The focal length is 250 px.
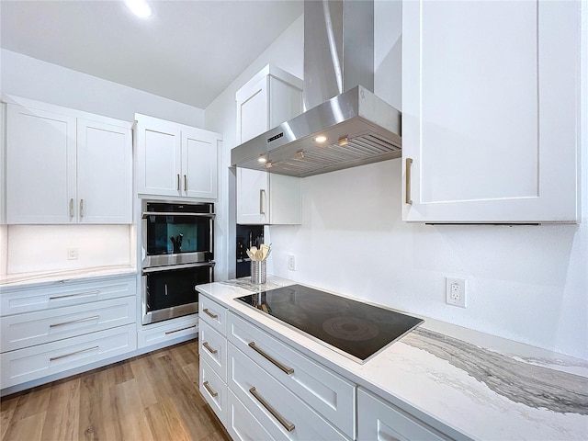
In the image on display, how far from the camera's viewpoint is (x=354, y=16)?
1.28 metres

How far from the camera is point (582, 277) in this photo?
79 centimetres

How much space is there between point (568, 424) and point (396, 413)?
0.36 meters

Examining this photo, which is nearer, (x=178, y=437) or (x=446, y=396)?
(x=446, y=396)

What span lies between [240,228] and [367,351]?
6.90 ft

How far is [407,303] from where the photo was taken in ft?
4.09

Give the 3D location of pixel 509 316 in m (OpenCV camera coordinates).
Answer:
(0.81, 0.36, 0.93)

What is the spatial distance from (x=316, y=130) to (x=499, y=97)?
0.57 meters

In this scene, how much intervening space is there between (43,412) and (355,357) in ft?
7.62

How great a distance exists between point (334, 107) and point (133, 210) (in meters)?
2.47

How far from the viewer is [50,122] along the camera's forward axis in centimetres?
214

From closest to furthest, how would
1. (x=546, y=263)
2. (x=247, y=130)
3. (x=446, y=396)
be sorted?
(x=446, y=396) → (x=546, y=263) → (x=247, y=130)

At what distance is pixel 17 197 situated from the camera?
2.01m

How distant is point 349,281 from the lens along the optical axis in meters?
1.53

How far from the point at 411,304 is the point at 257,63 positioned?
240cm

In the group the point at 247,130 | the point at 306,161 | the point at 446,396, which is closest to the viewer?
the point at 446,396

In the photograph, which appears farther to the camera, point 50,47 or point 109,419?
point 50,47

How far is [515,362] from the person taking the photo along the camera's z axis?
2.59 ft

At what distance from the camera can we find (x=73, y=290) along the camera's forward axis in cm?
211

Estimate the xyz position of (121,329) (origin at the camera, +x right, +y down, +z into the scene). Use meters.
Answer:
(-1.62, 1.02, 2.33)

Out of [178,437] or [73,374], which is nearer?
[178,437]

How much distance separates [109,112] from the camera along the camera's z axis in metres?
2.71

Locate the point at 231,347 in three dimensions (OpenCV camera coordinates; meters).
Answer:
(-0.35, 0.71, 1.38)
